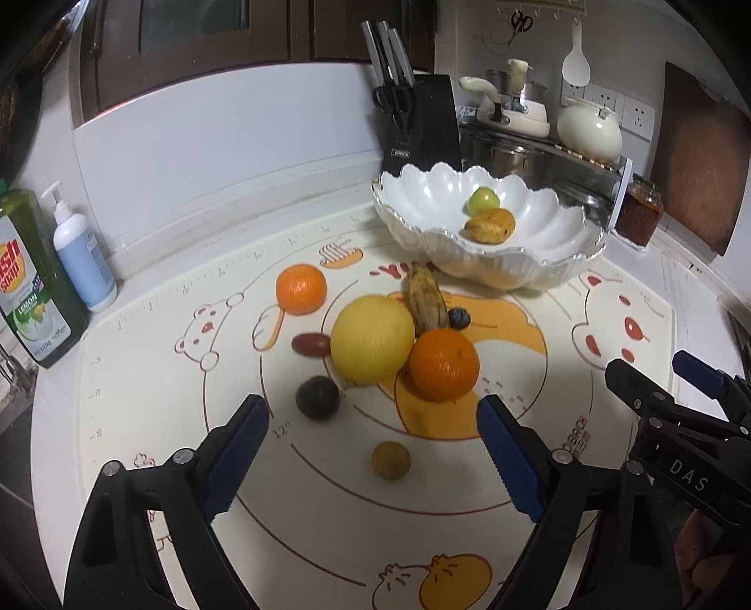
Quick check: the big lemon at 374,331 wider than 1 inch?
Yes
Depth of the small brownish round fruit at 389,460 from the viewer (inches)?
5.6
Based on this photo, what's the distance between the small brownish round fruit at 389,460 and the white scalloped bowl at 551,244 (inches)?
13.5
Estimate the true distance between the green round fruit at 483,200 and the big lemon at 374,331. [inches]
11.5
